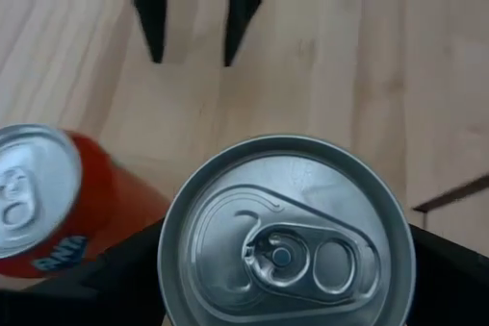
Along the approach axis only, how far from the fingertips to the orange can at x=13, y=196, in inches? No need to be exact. 1 in.
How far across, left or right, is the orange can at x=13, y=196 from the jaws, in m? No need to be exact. Left by 0.11 m.
